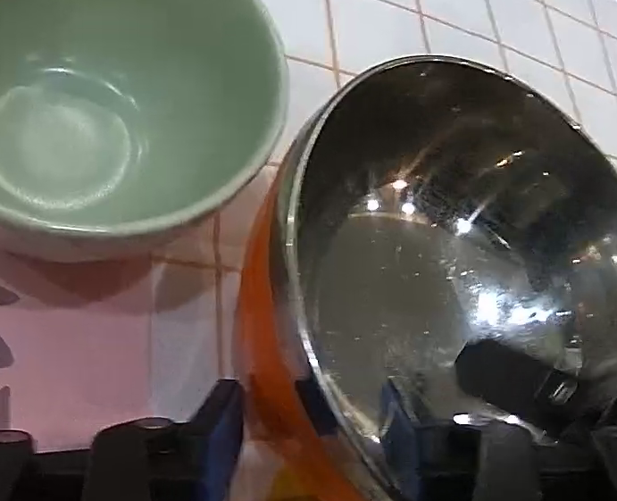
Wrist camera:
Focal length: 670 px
The green ceramic bowl at (79, 78) — depth? Answer in a sentence.
=> I'd say 7.6 in.
Tell me how far into the scene the surface at (394, 113) sits, measured from the camera. Answer in a sentence.
=> That's 7.3 in.
